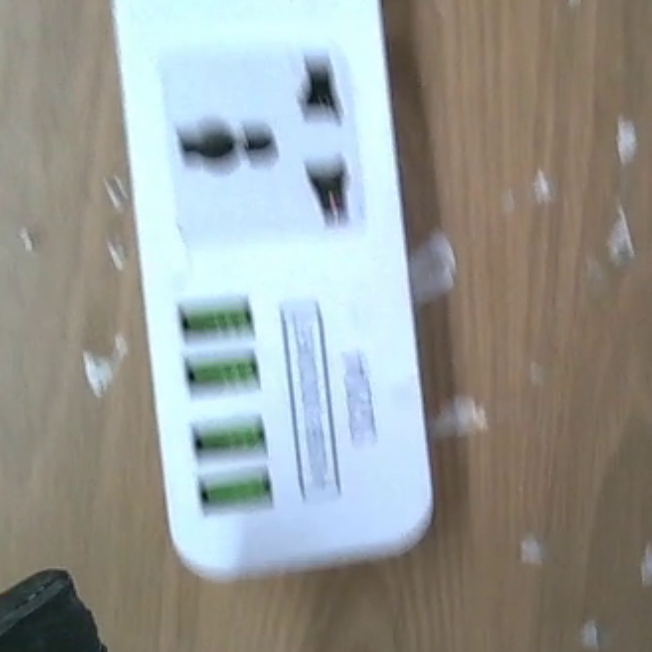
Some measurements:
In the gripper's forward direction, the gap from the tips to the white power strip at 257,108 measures 77 mm.
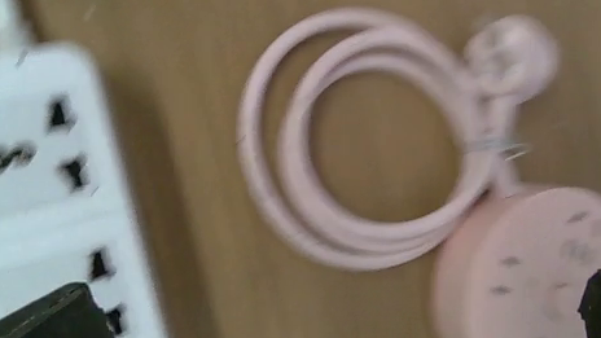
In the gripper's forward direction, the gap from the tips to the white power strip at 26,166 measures 69 mm.
